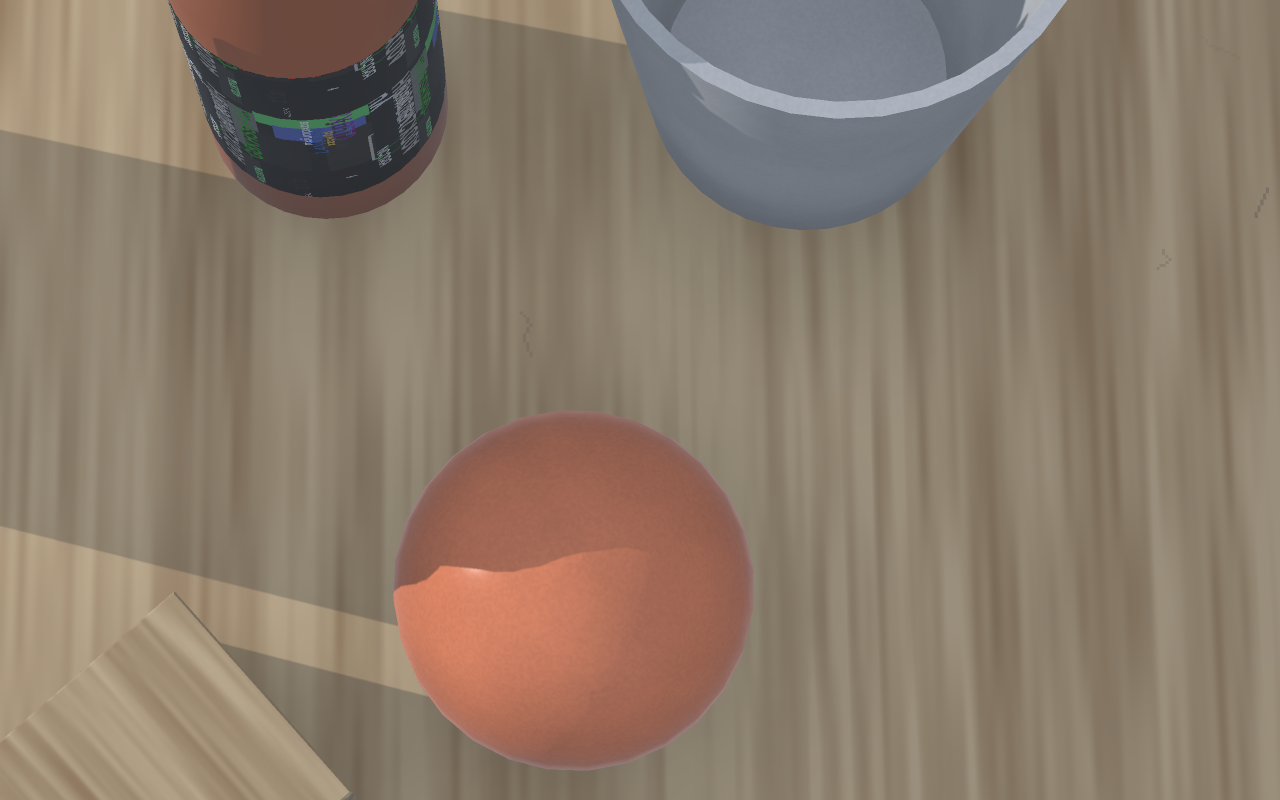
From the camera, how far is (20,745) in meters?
0.649

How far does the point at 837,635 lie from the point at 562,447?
0.272 ft

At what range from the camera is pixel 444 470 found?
0.665 m

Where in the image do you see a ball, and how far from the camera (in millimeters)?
(573, 590), 640 millimeters

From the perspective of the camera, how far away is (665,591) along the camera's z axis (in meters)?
0.644

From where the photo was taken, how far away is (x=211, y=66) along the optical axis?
0.650 meters

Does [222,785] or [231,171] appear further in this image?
[231,171]

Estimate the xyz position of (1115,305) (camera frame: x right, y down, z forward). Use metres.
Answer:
(0.094, -0.019, 0.722)

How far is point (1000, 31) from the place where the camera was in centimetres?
67.8

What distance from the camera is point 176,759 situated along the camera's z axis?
64.9 centimetres

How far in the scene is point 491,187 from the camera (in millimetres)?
726

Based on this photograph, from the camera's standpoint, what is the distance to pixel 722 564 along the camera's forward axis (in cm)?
65.4

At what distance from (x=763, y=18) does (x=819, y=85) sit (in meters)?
0.018

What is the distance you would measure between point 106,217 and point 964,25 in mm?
174

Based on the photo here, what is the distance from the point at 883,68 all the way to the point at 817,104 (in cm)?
11.8

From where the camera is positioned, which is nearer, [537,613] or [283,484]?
[537,613]

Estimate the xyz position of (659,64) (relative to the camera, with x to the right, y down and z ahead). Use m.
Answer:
(0.003, -0.058, 0.633)
